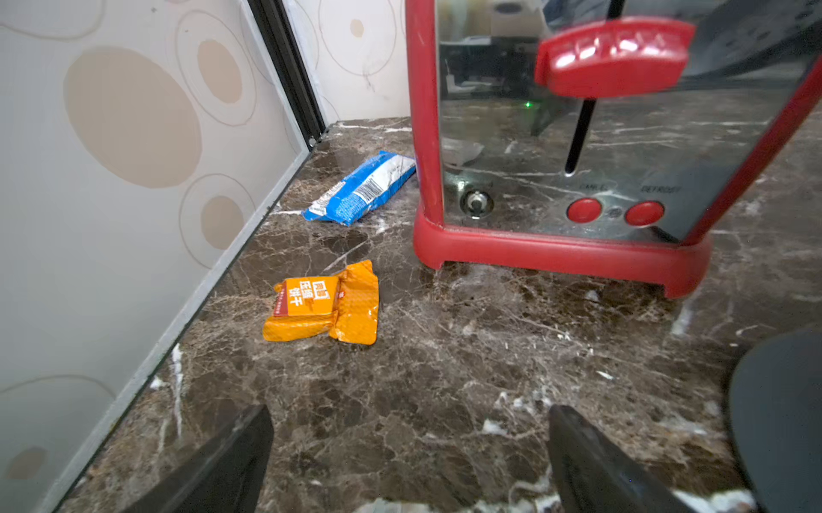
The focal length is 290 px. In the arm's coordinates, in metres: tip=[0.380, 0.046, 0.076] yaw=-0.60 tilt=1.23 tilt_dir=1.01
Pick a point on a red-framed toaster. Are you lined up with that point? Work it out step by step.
Red-framed toaster: at (600, 120)
Where the gripper would land, going straight down: (426, 463)
Gap right in the image ≈ 0.090 m
Gap up in the image ≈ 0.095 m
Image right, in the arm's axes = (cos(yaw), sin(yaw)) = (cos(-0.60), sin(-0.60)) = (0.825, -0.565)
Image up, in the arm's axes = (-sin(yaw), cos(yaw)) = (0.565, 0.825)
Move = gap right × image right + gap up × image up = 0.090 × (0.825, -0.565) + 0.095 × (0.565, 0.825) = (0.128, 0.028) m
New position = tip + move = (0.380, 0.046) + (0.128, 0.028) = (0.508, 0.074) m
Length of the move = √(0.128² + 0.028²) = 0.131 m
Lined up (within 0.02 m)? 0.131 ≥ 0.02, so no
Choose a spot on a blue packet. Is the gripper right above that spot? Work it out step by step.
Blue packet: at (364, 191)
Where the gripper would land, going straight down: (426, 463)
Gap right in the image ≈ -0.047 m
Gap up in the image ≈ 0.199 m
Image right, in the arm's axes = (cos(yaw), sin(yaw)) = (cos(-0.60), sin(-0.60)) = (0.825, -0.565)
Image up, in the arm's axes = (-sin(yaw), cos(yaw)) = (0.565, 0.825)
Move = gap right × image right + gap up × image up = -0.047 × (0.825, -0.565) + 0.199 × (0.565, 0.825) = (0.074, 0.191) m
New position = tip + move = (0.380, 0.046) + (0.074, 0.191) = (0.454, 0.237) m
Length of the move = √(0.074² + 0.191²) = 0.205 m
Lined up (within 0.02 m)? 0.205 ≥ 0.02, so no
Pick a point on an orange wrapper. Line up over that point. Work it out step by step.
Orange wrapper: at (321, 303)
Where the gripper would land, going straight down: (426, 463)
Gap right in the image ≈ -0.066 m
Gap up in the image ≈ 0.084 m
Image right, in the arm's axes = (cos(yaw), sin(yaw)) = (cos(-0.60), sin(-0.60)) = (0.825, -0.565)
Image up, in the arm's axes = (-sin(yaw), cos(yaw)) = (0.565, 0.825)
Move = gap right × image right + gap up × image up = -0.066 × (0.825, -0.565) + 0.084 × (0.565, 0.825) = (-0.007, 0.107) m
New position = tip + move = (0.380, 0.046) + (-0.007, 0.107) = (0.373, 0.153) m
Length of the move = √((-0.007)² + 0.107²) = 0.107 m
Already lined up (within 0.02 m)? 0.107 ≥ 0.02, so no
